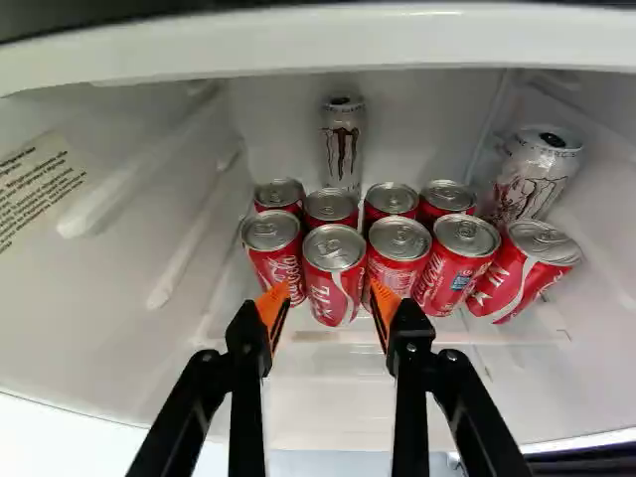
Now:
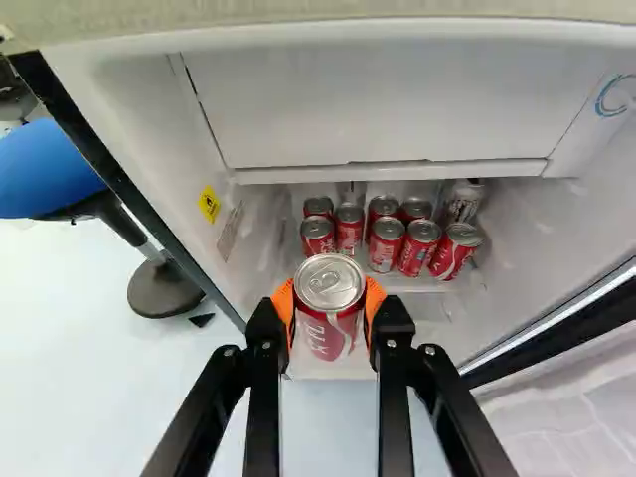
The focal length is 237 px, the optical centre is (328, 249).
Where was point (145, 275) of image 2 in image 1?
hidden
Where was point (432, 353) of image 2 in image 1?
on the gripper
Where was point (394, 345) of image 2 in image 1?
on the gripper
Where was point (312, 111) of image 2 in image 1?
out of view
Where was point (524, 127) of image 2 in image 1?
out of view
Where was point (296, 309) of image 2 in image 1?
moved
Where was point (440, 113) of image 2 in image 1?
out of view
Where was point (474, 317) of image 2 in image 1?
[542, 383]
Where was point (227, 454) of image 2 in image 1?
out of view
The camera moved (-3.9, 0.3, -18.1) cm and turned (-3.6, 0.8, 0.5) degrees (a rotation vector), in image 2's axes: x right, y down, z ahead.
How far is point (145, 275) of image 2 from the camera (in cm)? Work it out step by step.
Match in image 1: hidden, so can't triangulate
Estimated depth ≈ 82.0 cm
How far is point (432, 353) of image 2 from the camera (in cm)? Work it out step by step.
Match in image 1: it moves with the camera, so can't triangulate
Estimated depth ≈ 12.0 cm
